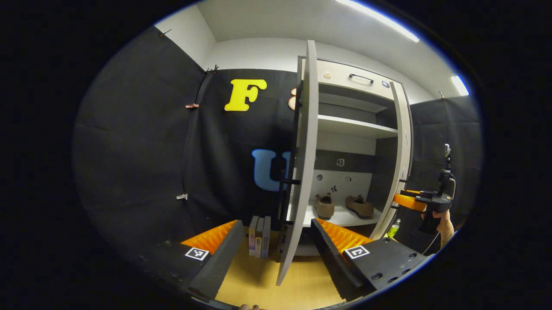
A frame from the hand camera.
- point 293,112 camera depth: 36.5 in
- camera-to-open shoe cabinet near 353,142 distance: 27.1 in
